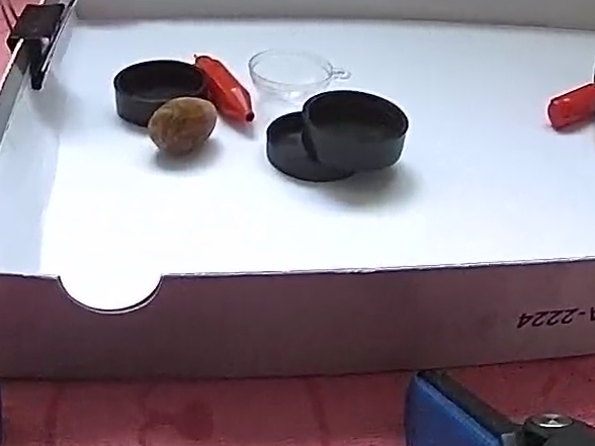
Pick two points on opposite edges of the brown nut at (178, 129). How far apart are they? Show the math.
Real size ≈ 2.3 cm
Edges: (153, 142), (215, 110)
Apparent size = sqrt((215 - 153)^2 + (142 - 110)^2) = 70 px
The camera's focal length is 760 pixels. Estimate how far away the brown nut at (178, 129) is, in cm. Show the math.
Distance from the camera = focal length * real size / apparent size = 760 * 2.3 / 70 = 25.0 cm
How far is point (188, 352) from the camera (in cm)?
16.4
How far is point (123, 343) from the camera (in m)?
0.161
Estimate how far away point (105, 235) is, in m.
0.213
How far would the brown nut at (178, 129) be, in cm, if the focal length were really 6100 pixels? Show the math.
Distance from the camera = focal length * real size / apparent size = 6100 * 2.3 / 70 = 200.4 cm
